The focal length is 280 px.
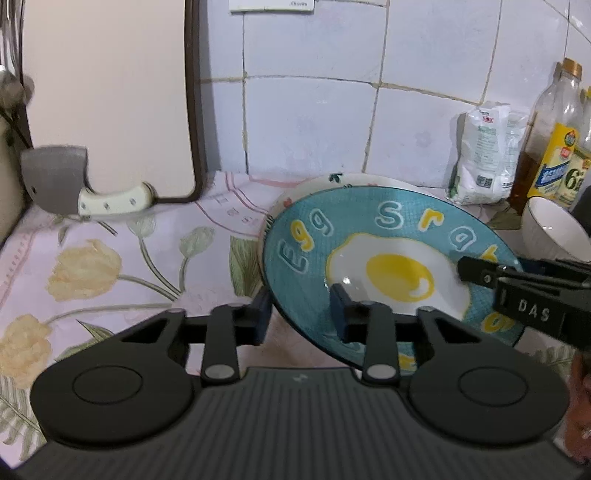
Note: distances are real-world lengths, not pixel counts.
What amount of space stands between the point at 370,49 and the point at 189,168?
0.236 m

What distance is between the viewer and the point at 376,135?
1.037 feet

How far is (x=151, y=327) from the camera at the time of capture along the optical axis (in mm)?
78

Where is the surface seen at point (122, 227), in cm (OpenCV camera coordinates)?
(-19.2, -0.1, 25.8)

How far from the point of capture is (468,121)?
10.55 inches

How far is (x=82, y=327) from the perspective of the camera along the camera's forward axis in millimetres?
170

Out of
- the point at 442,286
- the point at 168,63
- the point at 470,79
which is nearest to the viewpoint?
the point at 442,286

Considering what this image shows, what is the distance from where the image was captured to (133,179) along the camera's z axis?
0.277m

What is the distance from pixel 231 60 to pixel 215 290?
0.774ft

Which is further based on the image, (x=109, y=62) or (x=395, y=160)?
(x=395, y=160)

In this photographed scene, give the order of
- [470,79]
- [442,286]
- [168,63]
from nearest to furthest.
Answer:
[442,286] → [168,63] → [470,79]

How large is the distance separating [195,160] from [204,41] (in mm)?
135

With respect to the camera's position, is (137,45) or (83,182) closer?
(137,45)

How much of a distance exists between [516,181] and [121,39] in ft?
1.837

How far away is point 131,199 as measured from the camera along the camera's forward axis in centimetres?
27.0

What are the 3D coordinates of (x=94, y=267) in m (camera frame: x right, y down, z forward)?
(-0.202, 0.039, 0.217)

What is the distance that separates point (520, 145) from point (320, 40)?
0.992ft

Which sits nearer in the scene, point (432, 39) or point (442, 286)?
point (442, 286)

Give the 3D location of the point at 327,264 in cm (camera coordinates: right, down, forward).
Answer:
(2.2, 2.6, 19.8)

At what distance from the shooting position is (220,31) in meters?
0.229

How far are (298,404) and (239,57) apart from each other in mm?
306

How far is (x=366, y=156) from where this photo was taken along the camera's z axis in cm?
33.5

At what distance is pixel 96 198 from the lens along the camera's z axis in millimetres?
266
